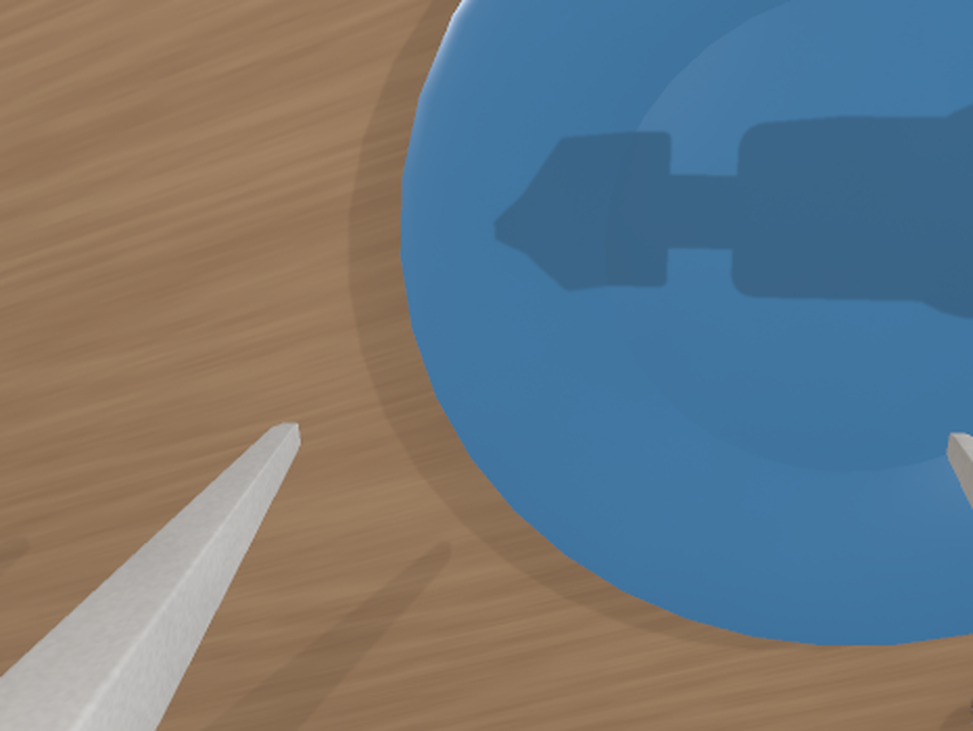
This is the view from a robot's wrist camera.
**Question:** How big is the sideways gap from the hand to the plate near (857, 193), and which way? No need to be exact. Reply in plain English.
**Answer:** The TCP must translate sideways to align with the plate, by 50 mm right.

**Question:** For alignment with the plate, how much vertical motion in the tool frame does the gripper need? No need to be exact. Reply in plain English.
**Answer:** Aligning the fingers with the plate, as seen in the wrist camera, takes a vertical move of 8 mm up.

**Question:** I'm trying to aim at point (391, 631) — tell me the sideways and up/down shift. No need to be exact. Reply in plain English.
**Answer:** To line the gripper up with point (391, 631), it should move 62 mm left and 121 mm down.

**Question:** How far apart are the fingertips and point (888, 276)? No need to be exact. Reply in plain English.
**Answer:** From the end effector fingertips to point (888, 276) it is 103 mm.

